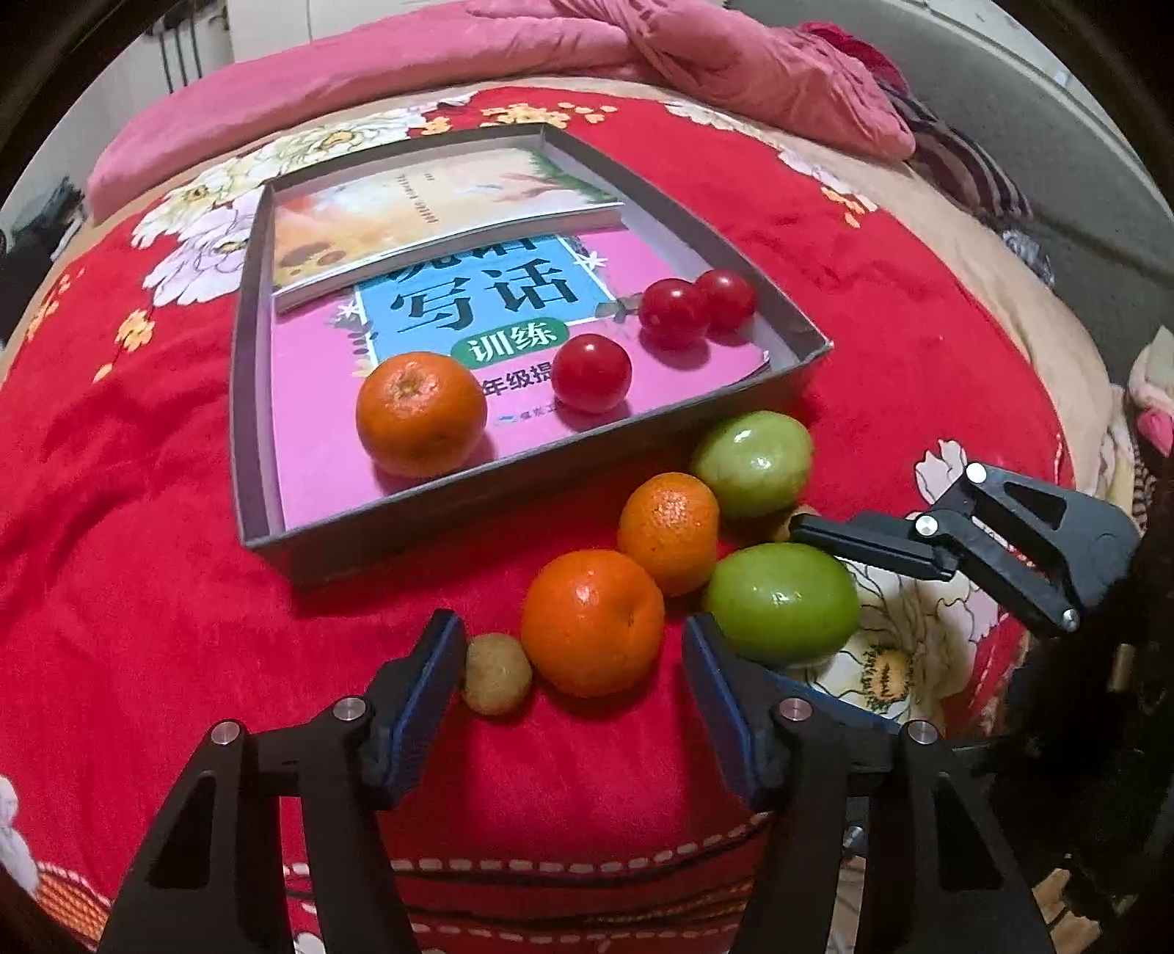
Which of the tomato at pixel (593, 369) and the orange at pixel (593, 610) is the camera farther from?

That's the tomato.

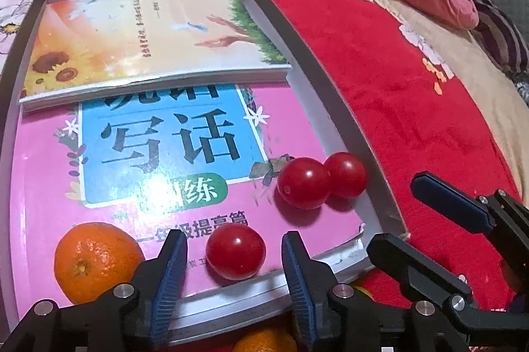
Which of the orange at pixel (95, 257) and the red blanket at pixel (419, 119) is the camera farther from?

That's the red blanket.

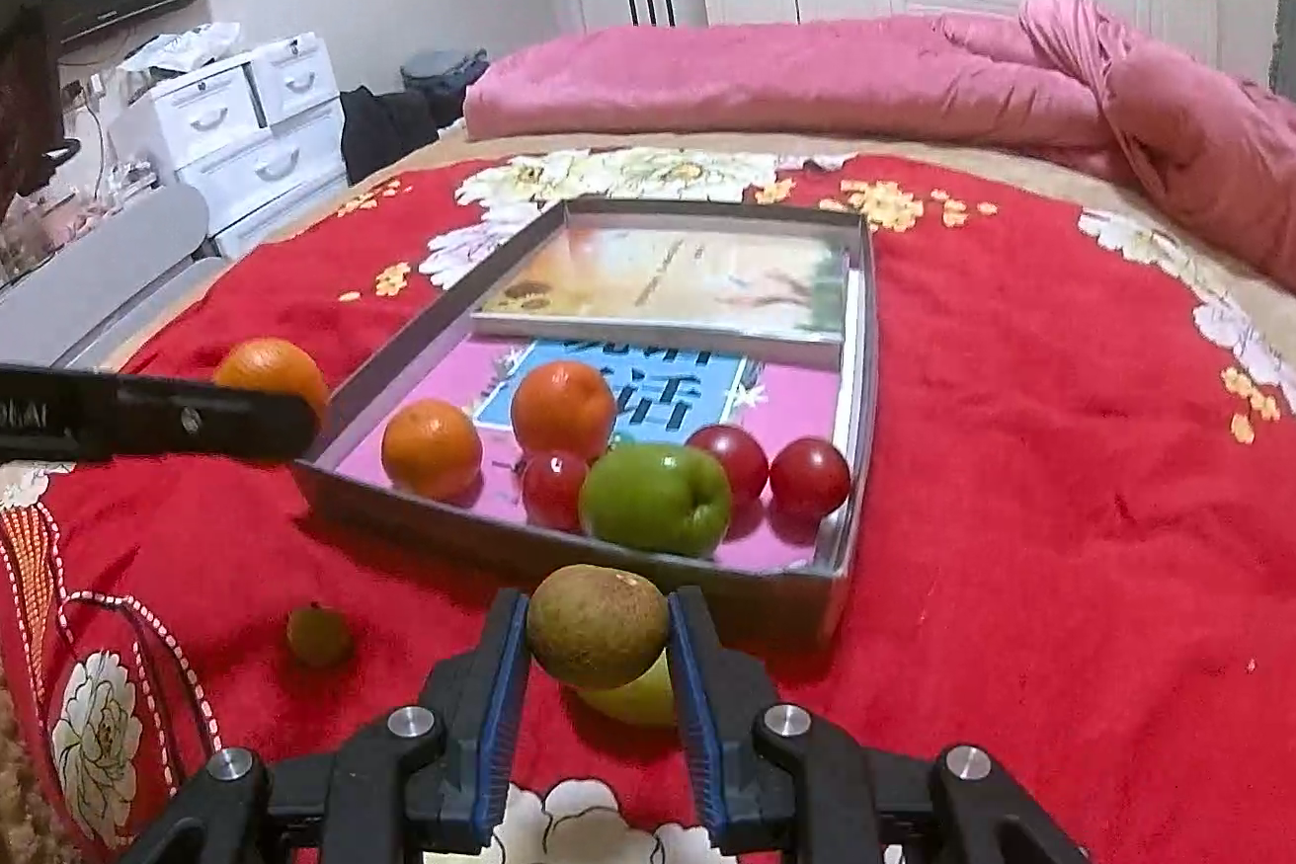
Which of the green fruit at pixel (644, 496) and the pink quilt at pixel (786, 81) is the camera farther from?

That's the pink quilt.

